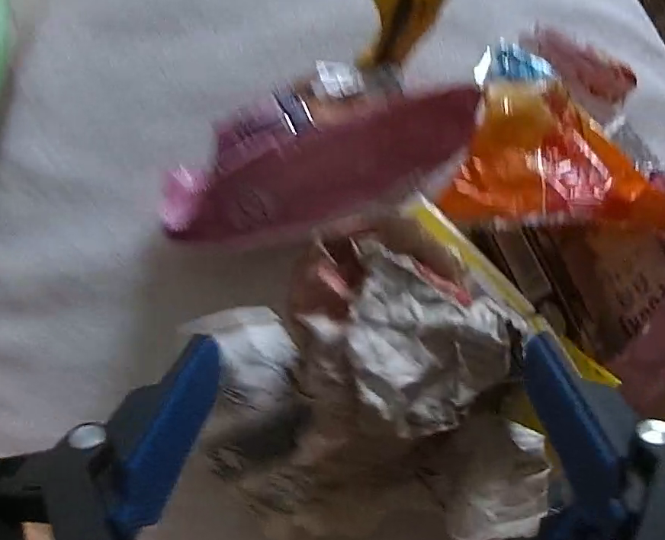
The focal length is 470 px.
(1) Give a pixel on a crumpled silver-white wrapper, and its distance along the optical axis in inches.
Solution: (416, 347), 5.2 inches
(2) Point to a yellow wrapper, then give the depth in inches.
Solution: (399, 19), 8.1 inches
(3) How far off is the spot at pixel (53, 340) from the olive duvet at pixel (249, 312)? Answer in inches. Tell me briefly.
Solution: I can't see the olive duvet here.
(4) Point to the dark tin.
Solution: I don't see a dark tin.
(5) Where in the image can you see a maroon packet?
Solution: (331, 164)
